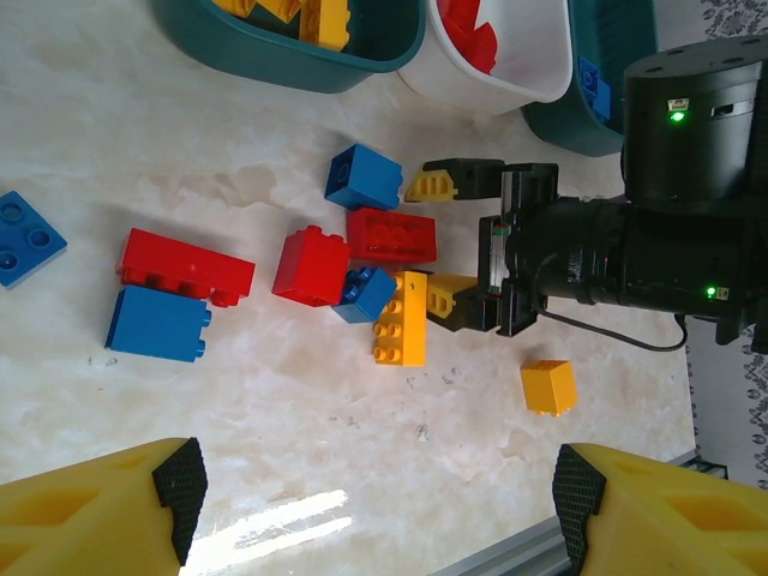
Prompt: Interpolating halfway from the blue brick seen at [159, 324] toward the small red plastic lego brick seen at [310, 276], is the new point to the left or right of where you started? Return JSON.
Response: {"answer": "right"}

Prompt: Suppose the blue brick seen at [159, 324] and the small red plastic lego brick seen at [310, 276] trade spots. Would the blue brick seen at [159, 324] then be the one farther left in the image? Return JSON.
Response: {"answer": "no"}

